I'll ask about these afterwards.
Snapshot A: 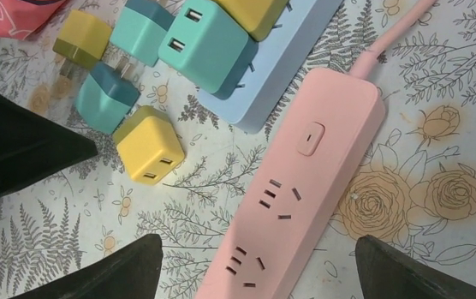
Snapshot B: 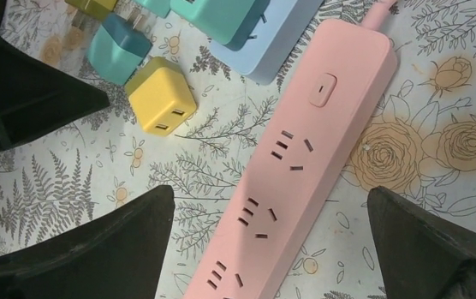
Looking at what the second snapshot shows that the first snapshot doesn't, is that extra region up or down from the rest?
down

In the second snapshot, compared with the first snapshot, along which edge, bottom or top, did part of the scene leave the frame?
top

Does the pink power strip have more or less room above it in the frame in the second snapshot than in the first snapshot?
less

